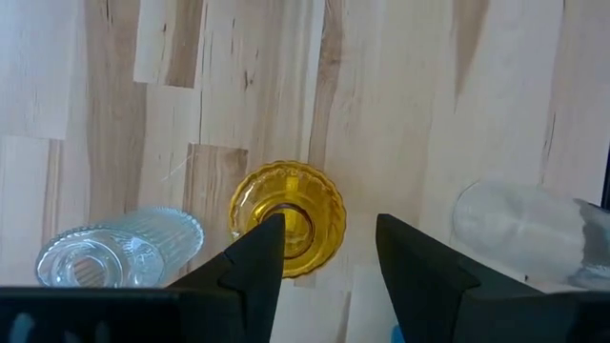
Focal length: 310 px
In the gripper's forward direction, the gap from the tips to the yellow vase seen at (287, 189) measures 0.035m.
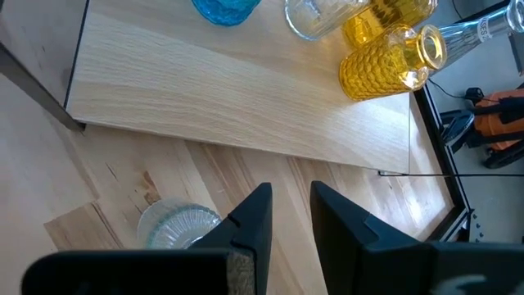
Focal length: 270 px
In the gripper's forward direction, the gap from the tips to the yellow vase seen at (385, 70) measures 0.188m.
